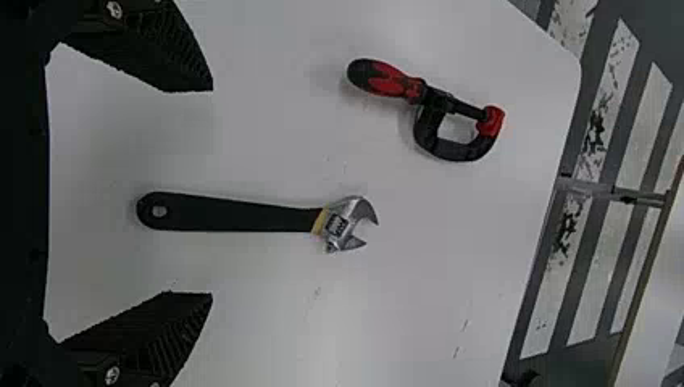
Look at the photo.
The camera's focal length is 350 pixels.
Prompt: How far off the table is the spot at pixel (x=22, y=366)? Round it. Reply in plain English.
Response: Its height is 15 cm.

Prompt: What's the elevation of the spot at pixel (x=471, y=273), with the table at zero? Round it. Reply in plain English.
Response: Its height is 0 cm.

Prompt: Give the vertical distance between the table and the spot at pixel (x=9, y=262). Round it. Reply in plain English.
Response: It's 15 cm up.

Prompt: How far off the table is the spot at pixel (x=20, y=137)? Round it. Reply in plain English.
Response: Its height is 14 cm.

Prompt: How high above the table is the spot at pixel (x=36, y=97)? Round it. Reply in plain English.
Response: It's 14 cm up.

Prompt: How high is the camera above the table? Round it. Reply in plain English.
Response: The camera is at 25 cm.

